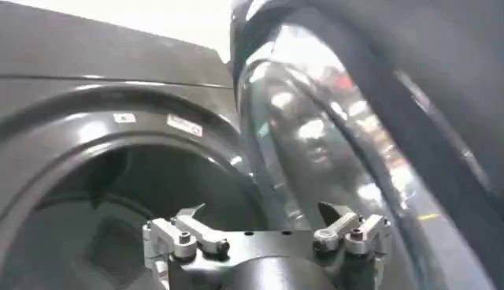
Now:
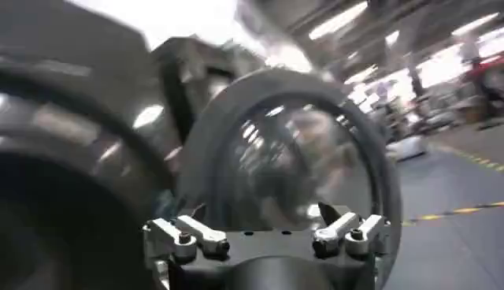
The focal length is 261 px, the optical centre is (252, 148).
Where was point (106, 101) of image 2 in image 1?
[204, 106]
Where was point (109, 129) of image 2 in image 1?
[210, 126]
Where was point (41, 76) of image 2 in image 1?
[165, 94]
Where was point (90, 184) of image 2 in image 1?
[206, 165]
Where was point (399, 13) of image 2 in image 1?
out of view
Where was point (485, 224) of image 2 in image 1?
out of view
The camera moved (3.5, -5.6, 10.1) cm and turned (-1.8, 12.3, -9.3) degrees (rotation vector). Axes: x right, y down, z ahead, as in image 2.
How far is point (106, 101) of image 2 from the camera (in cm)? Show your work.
Same point in image 1: (204, 106)
Lens distortion: small
Corrected for the turn = (204, 106) rotated by (1.8, -12.3, 9.3) degrees = (151, 82)
Parallax in x = 151 - 106 = 45 px
Pixels from centre = 151 - 252 = -101 px
Depth = (focal length * move right - pixels from centre * move ahead) / parallax = (261 * 3.5 - (-101) * 10.1) / 45 = (913.5 - (-1020.1)) / 45 = 1933.6 / 45 = 43.0 cm
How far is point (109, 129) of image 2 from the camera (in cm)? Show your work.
Same point in image 1: (210, 126)
Lens distortion: small
Corrected for the turn = (210, 126) rotated by (1.8, -12.3, 9.3) degrees = (155, 105)
Parallax in x = 155 - 109 = 46 px
Pixels from centre = 155 - 252 = -97 px
Depth = (focal length * move right - pixels from centre * move ahead) / parallax = (261 * 3.5 - (-97) * 10.1) / 46 = (913.5 - (-979.7)) / 46 = 1893.2 / 46 = 41.2 cm
